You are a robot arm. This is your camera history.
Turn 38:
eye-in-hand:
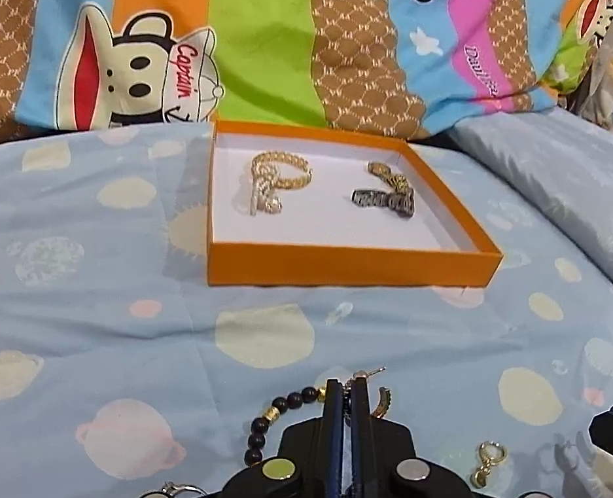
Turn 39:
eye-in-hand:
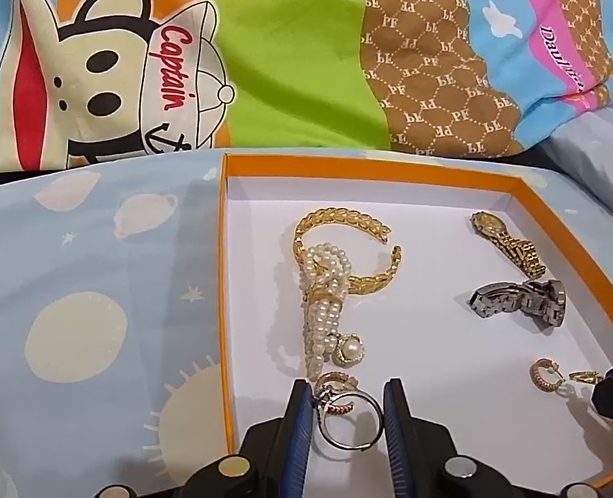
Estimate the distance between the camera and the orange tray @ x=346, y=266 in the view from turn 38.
245 millimeters

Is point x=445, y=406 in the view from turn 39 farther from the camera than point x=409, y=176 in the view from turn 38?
no

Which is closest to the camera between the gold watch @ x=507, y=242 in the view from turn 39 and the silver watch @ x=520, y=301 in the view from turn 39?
the silver watch

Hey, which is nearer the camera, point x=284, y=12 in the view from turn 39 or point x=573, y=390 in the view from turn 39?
point x=573, y=390 in the view from turn 39

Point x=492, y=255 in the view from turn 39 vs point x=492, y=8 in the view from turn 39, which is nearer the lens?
point x=492, y=255 in the view from turn 39

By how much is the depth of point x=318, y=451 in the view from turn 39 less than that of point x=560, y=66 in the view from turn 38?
699 millimeters

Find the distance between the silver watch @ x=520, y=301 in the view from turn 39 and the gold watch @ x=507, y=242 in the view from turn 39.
51 millimeters

